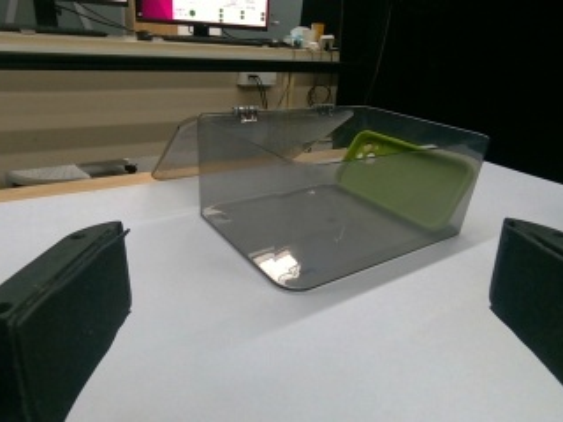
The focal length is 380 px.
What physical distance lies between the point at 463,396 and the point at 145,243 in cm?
25.3

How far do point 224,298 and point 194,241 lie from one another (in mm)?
84

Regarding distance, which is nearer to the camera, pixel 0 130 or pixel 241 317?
pixel 241 317

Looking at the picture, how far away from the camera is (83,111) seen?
1.283 meters

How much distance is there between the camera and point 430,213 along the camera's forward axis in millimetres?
336

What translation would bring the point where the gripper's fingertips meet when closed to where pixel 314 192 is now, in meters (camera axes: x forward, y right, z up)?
(0.132, 0.014, 0.018)

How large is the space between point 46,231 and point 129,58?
33.36 inches

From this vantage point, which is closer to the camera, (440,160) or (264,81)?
(440,160)

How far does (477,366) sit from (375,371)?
6.3cm

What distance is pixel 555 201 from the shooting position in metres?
0.503

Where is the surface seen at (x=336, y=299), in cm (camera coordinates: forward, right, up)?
(27.3, 3.9, -6.3)

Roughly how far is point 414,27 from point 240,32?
3.129ft

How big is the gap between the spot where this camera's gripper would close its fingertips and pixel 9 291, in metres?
0.074

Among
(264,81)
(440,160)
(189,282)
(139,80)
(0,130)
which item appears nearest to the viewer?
(189,282)

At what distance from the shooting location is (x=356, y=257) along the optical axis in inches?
11.73

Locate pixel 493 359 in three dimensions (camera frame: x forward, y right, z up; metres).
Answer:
(0.231, 0.127, -0.089)

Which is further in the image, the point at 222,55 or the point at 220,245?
the point at 222,55

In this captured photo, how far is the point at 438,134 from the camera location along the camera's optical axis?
0.391 meters

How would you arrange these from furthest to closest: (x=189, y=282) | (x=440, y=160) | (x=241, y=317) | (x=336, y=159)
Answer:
(x=336, y=159) > (x=440, y=160) > (x=189, y=282) > (x=241, y=317)

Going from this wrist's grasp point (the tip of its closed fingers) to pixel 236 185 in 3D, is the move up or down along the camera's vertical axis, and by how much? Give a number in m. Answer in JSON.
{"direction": "up", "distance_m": 0.026}

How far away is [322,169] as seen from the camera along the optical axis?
0.241 m

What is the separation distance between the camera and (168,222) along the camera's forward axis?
35.8 centimetres

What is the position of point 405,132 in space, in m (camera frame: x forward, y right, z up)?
(0.422, 0.136, 0.086)

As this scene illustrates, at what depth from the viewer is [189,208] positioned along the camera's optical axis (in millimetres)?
392

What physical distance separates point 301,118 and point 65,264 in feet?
1.247

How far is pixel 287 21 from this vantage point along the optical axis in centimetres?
243.5

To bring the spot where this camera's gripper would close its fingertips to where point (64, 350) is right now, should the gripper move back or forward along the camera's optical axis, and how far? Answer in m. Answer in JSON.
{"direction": "back", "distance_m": 0.048}
